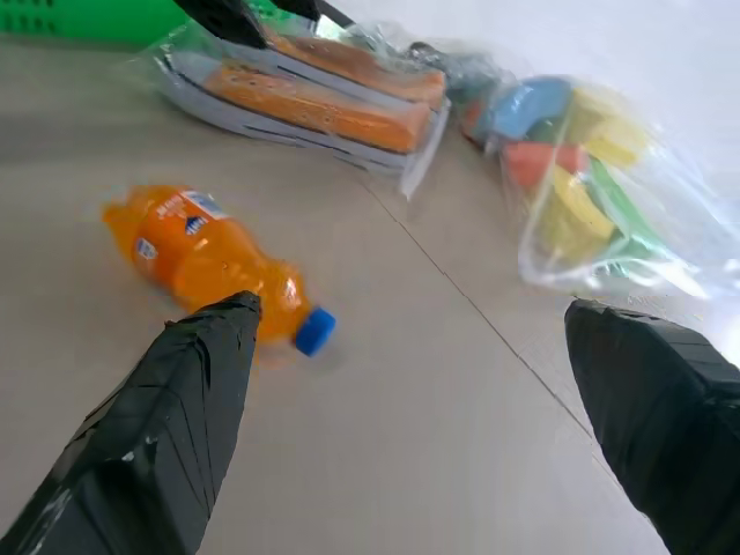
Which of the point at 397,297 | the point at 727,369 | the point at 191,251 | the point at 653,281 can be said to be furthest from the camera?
the point at 653,281

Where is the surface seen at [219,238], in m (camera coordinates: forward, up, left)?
(0.265, 0.022, 0.084)

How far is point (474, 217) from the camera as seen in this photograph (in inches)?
18.41

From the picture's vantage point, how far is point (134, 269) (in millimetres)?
293

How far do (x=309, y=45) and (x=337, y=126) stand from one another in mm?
98

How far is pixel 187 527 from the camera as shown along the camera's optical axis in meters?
0.066

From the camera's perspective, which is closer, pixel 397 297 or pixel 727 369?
pixel 727 369

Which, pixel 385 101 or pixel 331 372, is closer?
pixel 331 372

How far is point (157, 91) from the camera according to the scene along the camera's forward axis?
447 mm

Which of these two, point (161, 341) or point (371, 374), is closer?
point (161, 341)

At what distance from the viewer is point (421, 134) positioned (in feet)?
1.620

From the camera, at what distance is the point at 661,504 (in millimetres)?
70

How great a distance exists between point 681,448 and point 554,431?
0.277 m

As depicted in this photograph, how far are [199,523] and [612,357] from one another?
0.247 ft

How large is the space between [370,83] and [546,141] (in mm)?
209

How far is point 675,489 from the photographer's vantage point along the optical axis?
0.067 m

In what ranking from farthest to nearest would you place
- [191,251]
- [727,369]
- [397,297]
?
[397,297], [191,251], [727,369]

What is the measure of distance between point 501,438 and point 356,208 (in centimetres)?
22.9

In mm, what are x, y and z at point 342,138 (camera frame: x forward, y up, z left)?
(453, 138, 21)

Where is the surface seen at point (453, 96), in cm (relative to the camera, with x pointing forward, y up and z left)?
(57.1, 22.7, -11.3)

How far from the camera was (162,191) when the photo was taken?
0.914ft

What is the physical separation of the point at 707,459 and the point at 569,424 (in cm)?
29.3

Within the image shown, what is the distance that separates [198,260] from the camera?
0.260 meters
